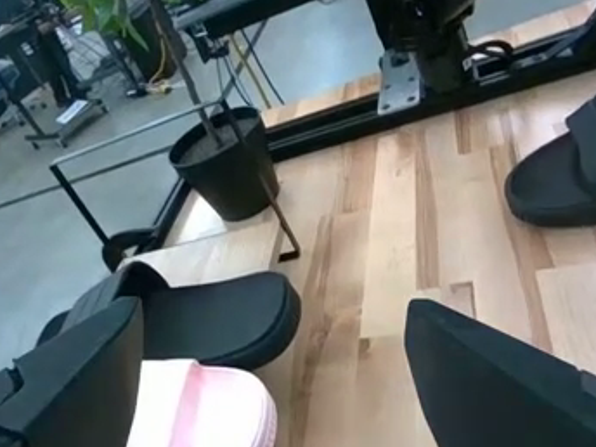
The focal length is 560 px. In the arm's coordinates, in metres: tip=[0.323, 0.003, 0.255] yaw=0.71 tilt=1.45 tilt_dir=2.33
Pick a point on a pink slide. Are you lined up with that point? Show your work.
Pink slide: at (207, 414)
Going straight down, the gripper lands: below the image
Gap right in the image ≈ -0.107 m
Gap up in the image ≈ 0.182 m
Image right, in the arm's axes = (cos(yaw), sin(yaw)) = (cos(0.71), sin(0.71)) = (0.758, 0.652)
Image up, in the arm's axes = (-sin(yaw), cos(yaw)) = (-0.652, 0.758)
Move = gap right × image right + gap up × image up = -0.107 × (0.758, 0.652) + 0.182 × (-0.652, 0.758) = (-0.200, 0.068) m
Goal = tip + move = (0.323, 0.003) + (-0.200, 0.068) = (0.123, 0.071) m
Distance to move = √((-0.200)² + 0.068²) = 0.211 m
Lined up (within 0.02 m)? 0.211 ≥ 0.02, so no
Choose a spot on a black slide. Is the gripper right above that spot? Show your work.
Black slide: at (222, 323)
Going straight down, the gripper lands: below the image
Gap right in the image ≈ -0.108 m
Gap up in the image ≈ 0.312 m
Image right, in the arm's axes = (cos(yaw), sin(yaw)) = (cos(0.71), sin(0.71)) = (0.758, 0.652)
Image up, in the arm's axes = (-sin(yaw), cos(yaw)) = (-0.652, 0.758)
Move = gap right × image right + gap up × image up = -0.108 × (0.758, 0.652) + 0.312 × (-0.652, 0.758) = (-0.285, 0.166) m
Goal = tip + move = (0.323, 0.003) + (-0.285, 0.166) = (0.038, 0.169) m
Distance to move = √((-0.285)² + 0.166²) = 0.330 m
Lined up (within 0.02 m)? 0.330 ≥ 0.02, so no
